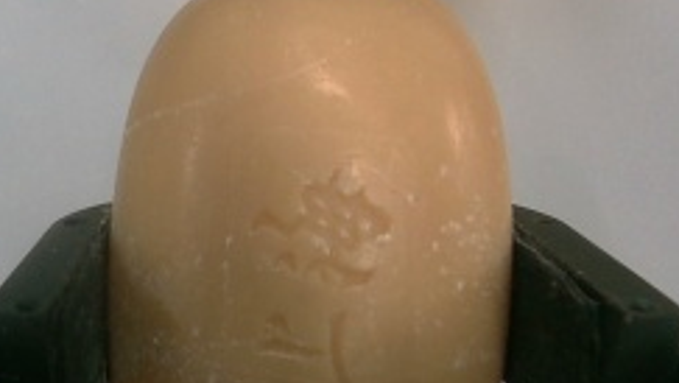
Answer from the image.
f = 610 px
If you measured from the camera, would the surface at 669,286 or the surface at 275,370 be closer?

the surface at 275,370

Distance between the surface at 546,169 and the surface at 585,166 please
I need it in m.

around 0.012 m

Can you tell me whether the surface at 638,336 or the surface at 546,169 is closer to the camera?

the surface at 638,336

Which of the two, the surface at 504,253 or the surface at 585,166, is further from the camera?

the surface at 585,166

